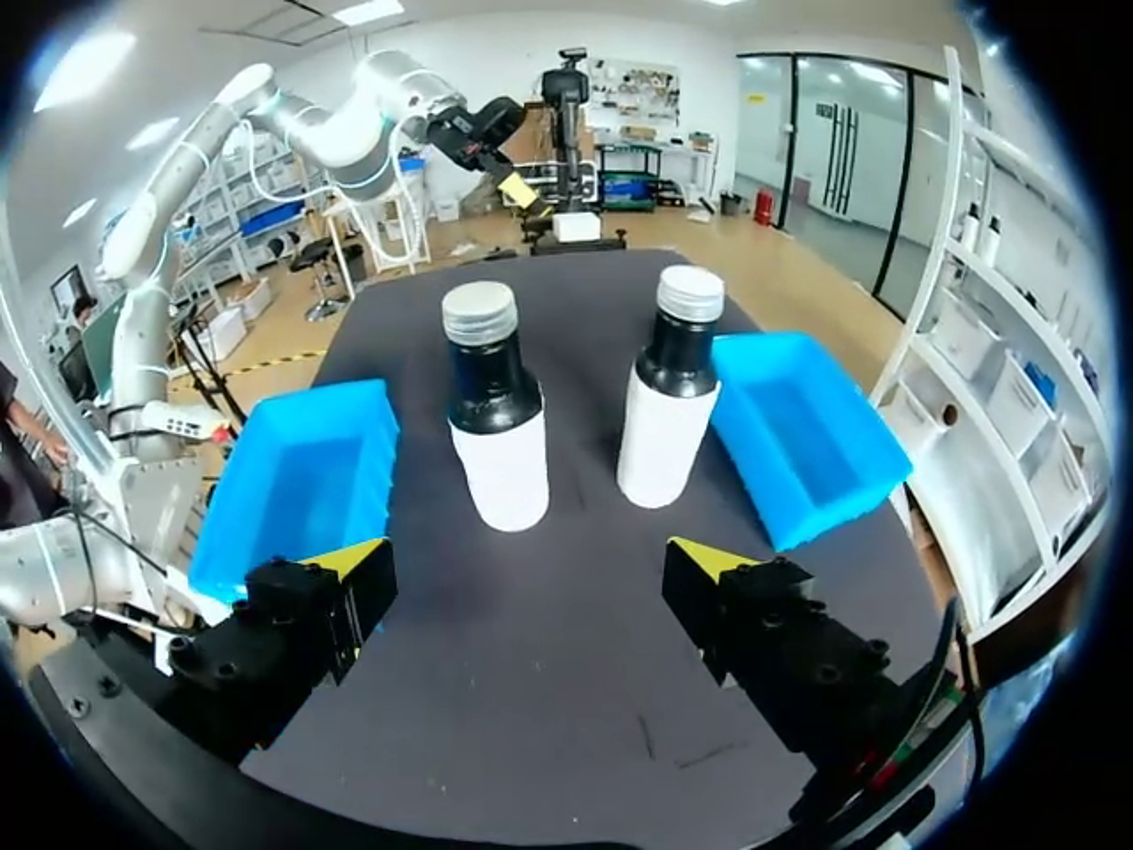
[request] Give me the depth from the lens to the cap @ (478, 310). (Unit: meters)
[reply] 0.177
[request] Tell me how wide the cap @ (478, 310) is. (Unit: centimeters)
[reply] 3.8
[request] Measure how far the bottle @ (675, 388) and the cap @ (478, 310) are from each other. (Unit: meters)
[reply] 0.129
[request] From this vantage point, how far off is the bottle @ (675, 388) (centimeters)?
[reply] 22.7
